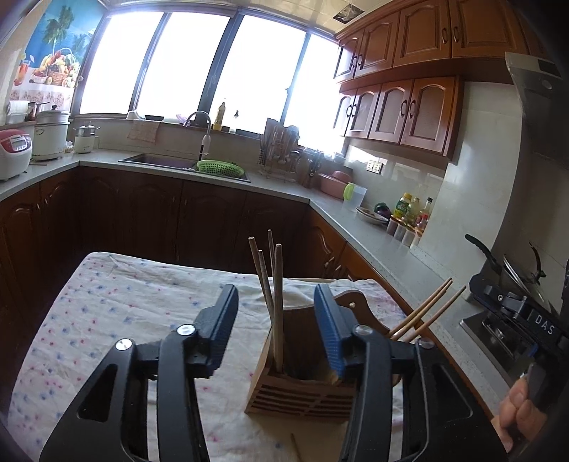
**Depth to the point at (x=341, y=67), please.**
~130.1 centimeters.

**Okay, the point at (x=299, y=114) versus the point at (x=233, y=181): which one's closer to the camera?**
The point at (x=233, y=181).

**Distance, the point at (x=131, y=114) to the point at (x=233, y=181)?**
~114.5 centimeters.

**How far away from the viewer does the point at (x=415, y=366) sit?**
~6.0 centimeters.

**Give the 3D distance separating the point at (x=341, y=67) and the point at (x=415, y=366).**
~190.3 centimeters.

**Which object, the point at (x=92, y=255) or the point at (x=131, y=114), has more distance to the camera?**
The point at (x=131, y=114).

